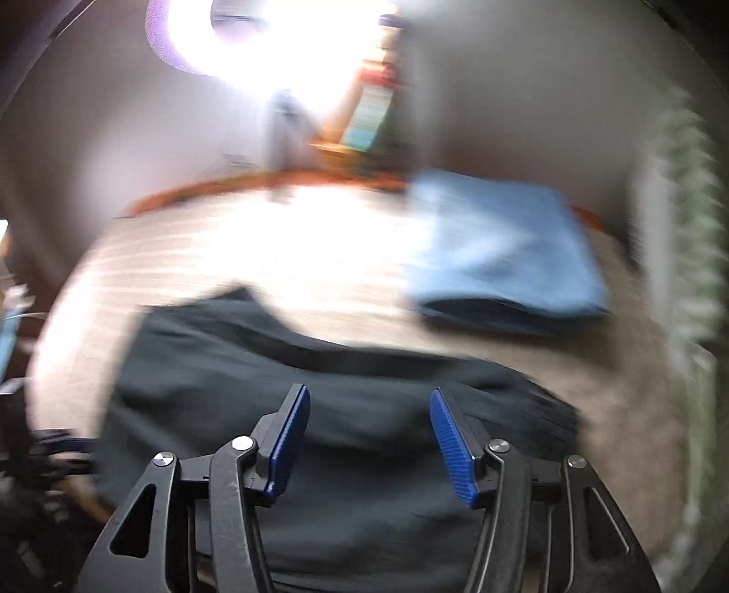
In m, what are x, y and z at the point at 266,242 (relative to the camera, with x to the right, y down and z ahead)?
(-0.133, -0.092, 0.353)

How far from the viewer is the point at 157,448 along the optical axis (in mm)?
185

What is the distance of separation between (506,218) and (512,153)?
0.203 m

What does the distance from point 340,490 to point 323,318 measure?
0.169m

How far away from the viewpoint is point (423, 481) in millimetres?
178

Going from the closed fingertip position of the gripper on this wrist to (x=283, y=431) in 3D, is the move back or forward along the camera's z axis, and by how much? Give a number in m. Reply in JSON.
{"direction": "back", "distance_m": 0.050}

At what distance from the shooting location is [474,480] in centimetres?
6.2

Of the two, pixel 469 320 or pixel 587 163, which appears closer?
pixel 469 320

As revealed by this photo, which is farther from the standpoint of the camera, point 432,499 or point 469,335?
point 469,335

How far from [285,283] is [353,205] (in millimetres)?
162

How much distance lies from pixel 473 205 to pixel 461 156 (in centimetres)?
17.8

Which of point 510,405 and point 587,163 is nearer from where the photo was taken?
point 510,405

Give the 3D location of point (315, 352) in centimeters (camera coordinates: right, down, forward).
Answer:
(-4.4, 3.5, 24.0)

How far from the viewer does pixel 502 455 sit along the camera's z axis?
2.59 inches

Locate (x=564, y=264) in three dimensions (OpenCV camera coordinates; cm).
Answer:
(22.3, -5.3, 25.8)

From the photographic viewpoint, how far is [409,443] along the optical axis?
0.621 feet

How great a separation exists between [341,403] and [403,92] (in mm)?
367

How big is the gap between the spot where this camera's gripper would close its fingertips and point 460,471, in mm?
66

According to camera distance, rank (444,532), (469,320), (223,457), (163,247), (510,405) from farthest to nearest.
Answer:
1. (163,247)
2. (469,320)
3. (510,405)
4. (444,532)
5. (223,457)

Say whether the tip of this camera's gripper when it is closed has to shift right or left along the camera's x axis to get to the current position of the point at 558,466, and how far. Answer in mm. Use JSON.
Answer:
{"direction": "right", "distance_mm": 58}

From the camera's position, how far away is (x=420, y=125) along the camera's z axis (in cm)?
39.3

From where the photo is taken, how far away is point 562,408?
7.65 inches

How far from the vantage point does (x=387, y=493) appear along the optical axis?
176 mm

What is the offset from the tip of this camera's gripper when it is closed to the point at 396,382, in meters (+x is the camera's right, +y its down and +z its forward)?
(0.022, 0.018, 0.086)

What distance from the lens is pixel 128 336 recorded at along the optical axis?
0.273 meters

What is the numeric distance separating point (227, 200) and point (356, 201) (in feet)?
0.747

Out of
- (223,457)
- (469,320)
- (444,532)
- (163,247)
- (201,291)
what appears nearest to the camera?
(223,457)
